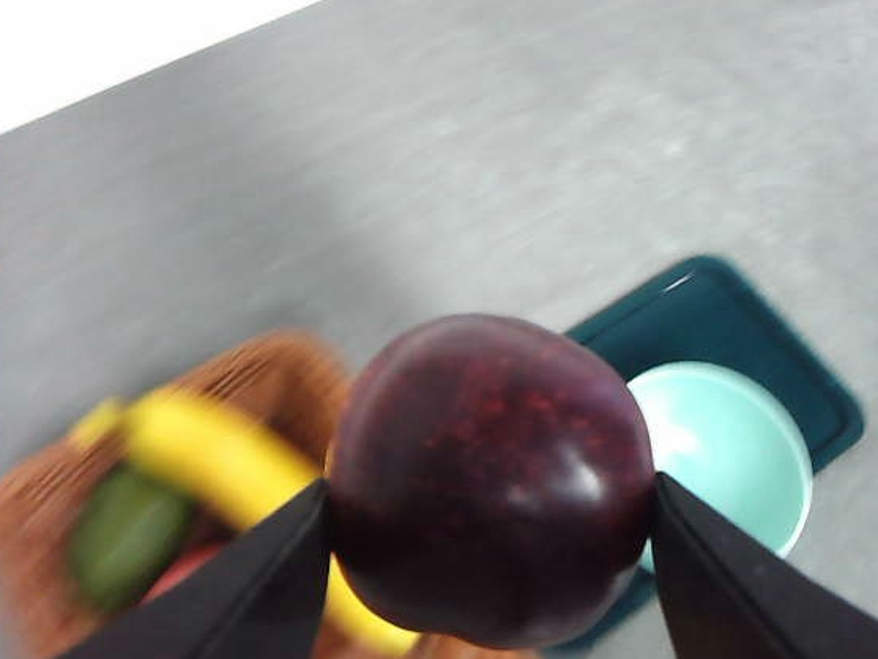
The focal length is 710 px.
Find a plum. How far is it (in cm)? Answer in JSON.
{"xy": [491, 469], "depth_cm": 9.7}
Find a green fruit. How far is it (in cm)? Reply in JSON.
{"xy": [133, 524], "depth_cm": 35.6}
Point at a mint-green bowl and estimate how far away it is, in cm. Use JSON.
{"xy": [725, 440], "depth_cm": 43.8}
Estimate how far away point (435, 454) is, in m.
0.099
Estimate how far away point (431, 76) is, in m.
0.579
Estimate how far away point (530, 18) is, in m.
0.614
